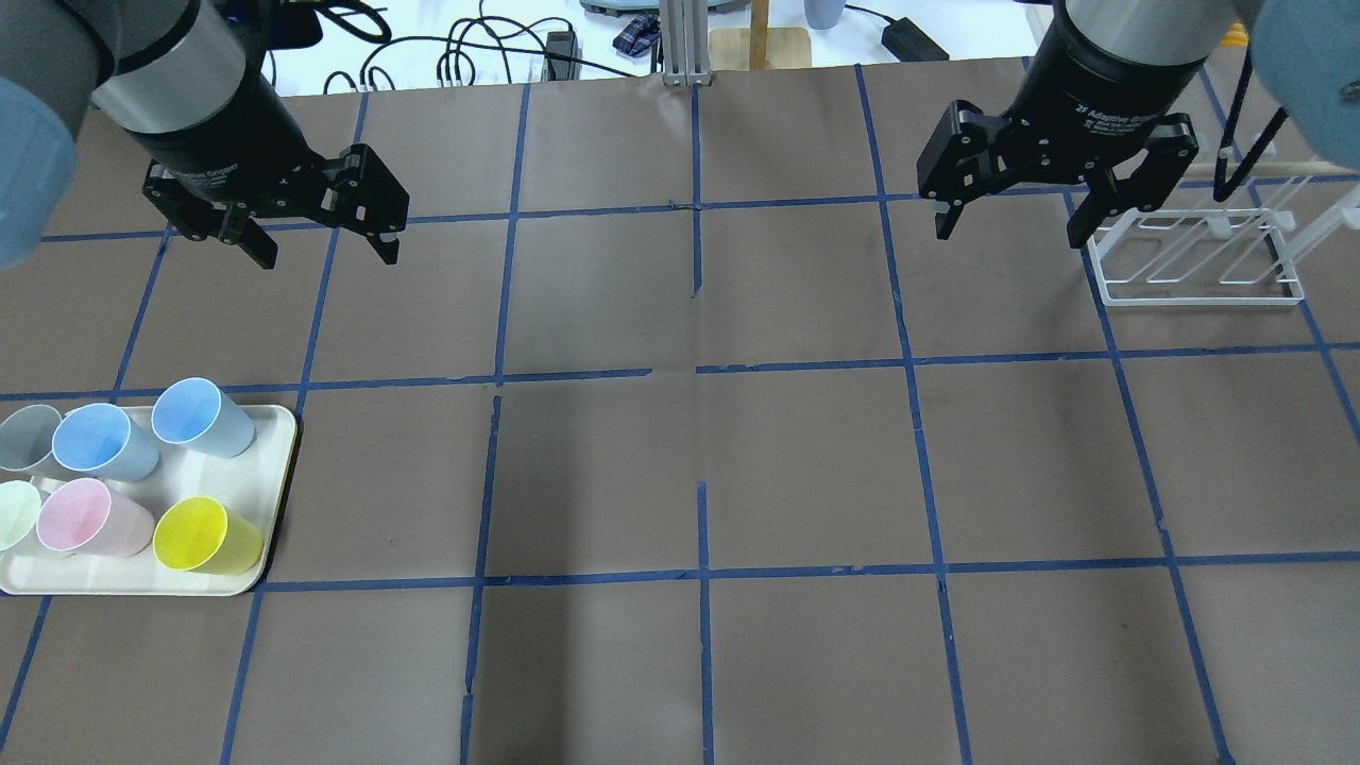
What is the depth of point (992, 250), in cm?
93.1
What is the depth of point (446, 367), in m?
0.91
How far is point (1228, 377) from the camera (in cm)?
84.1
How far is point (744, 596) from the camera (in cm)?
77.3
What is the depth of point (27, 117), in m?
0.26
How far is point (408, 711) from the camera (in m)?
0.74
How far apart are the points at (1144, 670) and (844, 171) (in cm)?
66.6
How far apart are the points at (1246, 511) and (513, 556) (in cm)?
78.1
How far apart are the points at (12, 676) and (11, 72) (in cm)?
81.7
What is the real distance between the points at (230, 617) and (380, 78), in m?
0.83
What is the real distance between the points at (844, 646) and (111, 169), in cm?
119.6
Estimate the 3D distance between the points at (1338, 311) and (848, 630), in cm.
69.5
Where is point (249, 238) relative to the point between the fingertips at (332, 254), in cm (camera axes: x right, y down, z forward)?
-4.5, -0.6, -2.8
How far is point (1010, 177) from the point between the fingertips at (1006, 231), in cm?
7.9
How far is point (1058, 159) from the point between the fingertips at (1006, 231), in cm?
8.6
